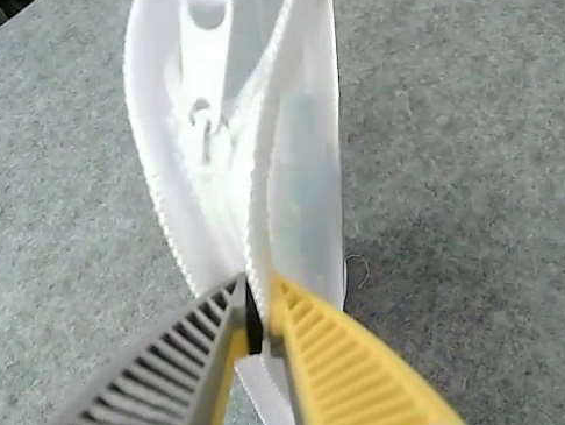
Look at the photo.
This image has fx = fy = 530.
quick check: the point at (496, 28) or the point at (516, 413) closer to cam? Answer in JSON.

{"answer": "point at (516, 413)"}

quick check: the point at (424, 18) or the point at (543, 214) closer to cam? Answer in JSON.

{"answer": "point at (543, 214)"}

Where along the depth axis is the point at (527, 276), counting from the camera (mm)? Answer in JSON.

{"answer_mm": 305}

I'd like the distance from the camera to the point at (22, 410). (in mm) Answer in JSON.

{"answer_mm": 335}

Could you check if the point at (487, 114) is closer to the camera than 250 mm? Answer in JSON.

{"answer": false}

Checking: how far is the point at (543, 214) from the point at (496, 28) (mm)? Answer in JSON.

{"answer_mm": 139}

